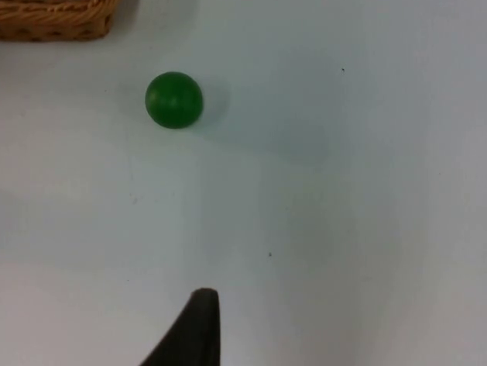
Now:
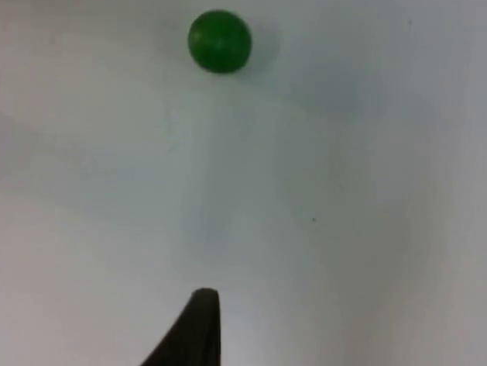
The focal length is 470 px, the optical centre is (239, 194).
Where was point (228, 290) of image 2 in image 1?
hidden
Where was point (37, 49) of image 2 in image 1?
[5, 119]
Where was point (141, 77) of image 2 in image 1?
[104, 137]
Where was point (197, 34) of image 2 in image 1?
[153, 95]
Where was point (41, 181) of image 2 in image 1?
[13, 240]
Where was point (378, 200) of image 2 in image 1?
[330, 231]
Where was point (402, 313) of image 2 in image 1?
[361, 334]
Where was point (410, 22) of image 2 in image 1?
[342, 71]
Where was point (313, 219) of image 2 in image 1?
[272, 254]
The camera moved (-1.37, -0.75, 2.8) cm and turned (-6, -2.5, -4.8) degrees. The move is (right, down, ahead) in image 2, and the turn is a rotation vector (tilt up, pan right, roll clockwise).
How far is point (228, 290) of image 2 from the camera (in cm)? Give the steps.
Match in image 1: hidden, so can't triangulate
Estimated depth ≈ 32.9 cm
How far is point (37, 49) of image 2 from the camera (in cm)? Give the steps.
Match in image 1: (5, 119)
Lens distortion: small
With the camera's turn undone = (5, 119) rotated by (6, 2.5, 4.8) degrees = (34, 51)
Shift in x = 34 − 37 = -3 px, too small to triangulate
Estimated depth ≈ 36.5 cm
